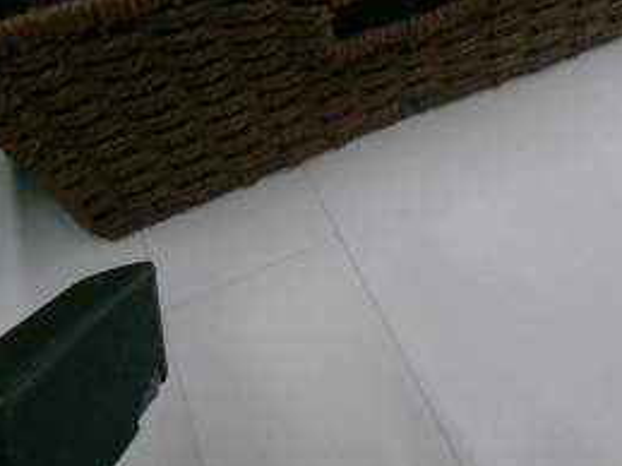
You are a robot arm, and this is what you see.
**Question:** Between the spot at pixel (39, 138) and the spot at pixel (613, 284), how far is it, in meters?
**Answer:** 0.254 meters

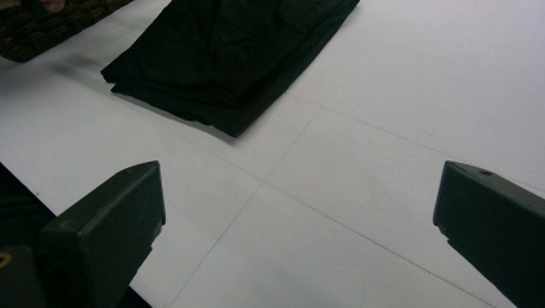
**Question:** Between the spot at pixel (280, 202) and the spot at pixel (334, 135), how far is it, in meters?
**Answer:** 0.077 meters

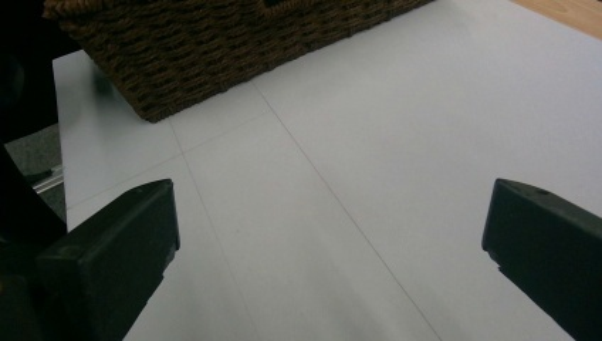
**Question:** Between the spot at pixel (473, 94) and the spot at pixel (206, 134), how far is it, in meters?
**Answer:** 0.247 meters

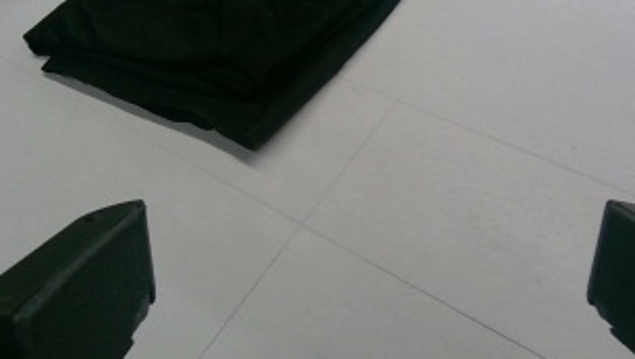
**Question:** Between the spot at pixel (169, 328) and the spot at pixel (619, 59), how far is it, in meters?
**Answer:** 0.283 meters

